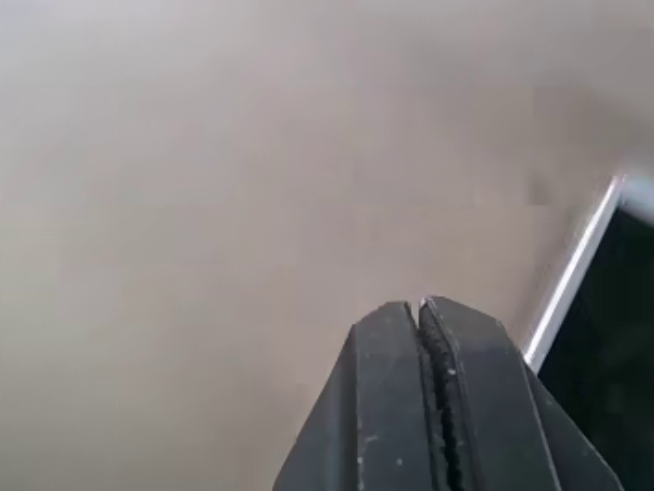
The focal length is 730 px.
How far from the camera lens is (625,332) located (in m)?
0.17

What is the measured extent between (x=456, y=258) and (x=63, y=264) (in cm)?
9.3

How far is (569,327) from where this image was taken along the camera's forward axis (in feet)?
0.57

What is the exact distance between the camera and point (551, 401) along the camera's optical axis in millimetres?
68

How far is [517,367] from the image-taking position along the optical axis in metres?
0.07

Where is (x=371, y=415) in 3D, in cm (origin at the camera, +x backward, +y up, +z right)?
(-6.6, -1.6, 0.4)

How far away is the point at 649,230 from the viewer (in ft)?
0.66

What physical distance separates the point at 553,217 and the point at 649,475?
3.17 inches

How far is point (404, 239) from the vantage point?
0.605ft

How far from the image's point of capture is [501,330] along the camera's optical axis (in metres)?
0.08

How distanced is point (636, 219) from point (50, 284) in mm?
154

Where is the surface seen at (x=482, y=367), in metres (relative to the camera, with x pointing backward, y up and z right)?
(-0.070, -0.012, 0.015)

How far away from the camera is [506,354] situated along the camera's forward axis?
0.07 metres

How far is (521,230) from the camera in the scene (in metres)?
0.20

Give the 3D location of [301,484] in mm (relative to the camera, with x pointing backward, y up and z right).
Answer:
(-64, -21, -2)
